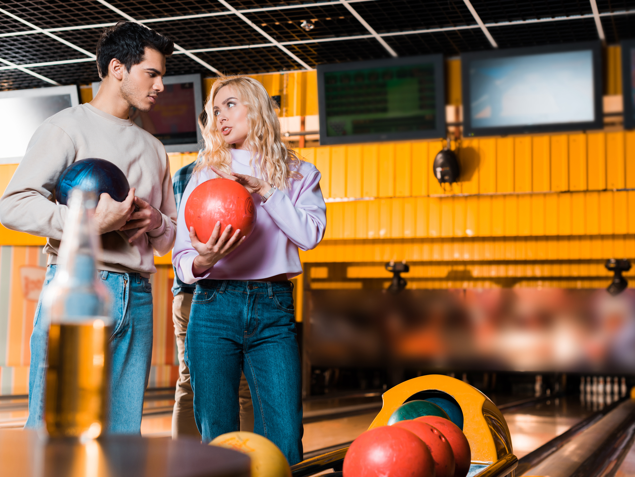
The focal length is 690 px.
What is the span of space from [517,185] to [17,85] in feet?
13.5

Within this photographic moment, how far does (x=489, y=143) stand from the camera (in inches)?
209

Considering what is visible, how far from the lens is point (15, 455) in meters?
0.59

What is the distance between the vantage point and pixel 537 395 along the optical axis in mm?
10914

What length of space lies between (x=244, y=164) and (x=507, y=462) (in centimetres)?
107

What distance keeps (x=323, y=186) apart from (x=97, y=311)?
5.10 m

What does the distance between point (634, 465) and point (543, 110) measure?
2.39m

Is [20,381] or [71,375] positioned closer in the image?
[71,375]

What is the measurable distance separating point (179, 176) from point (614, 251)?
19.3 ft

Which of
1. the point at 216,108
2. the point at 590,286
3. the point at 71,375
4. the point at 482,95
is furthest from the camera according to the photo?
the point at 590,286

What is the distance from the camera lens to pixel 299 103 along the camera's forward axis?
209 inches

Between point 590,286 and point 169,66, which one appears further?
point 590,286

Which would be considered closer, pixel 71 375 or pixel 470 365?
pixel 71 375

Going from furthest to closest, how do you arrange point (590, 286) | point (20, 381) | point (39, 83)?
point (590, 286)
point (20, 381)
point (39, 83)

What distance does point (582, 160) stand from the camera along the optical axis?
5080mm

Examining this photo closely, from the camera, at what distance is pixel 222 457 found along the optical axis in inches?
23.6

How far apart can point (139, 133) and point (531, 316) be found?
9.08 m

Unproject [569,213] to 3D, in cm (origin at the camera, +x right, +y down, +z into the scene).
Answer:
(211, -21, 578)

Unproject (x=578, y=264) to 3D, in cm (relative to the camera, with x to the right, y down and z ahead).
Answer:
(349, 35, 924)

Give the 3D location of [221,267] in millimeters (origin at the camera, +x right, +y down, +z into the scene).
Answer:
(-247, 75, 1756)

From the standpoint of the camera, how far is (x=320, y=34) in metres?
4.57

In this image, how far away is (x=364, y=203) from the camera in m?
6.85

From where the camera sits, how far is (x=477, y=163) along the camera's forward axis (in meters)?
5.36
